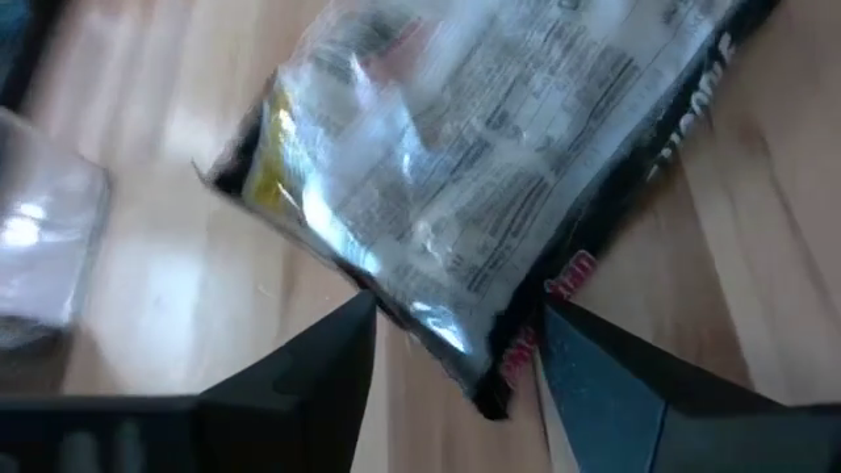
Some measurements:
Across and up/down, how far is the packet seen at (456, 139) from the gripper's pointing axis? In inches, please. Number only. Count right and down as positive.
[-0.1, -1.7]
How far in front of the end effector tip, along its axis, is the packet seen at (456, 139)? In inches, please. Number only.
0.5
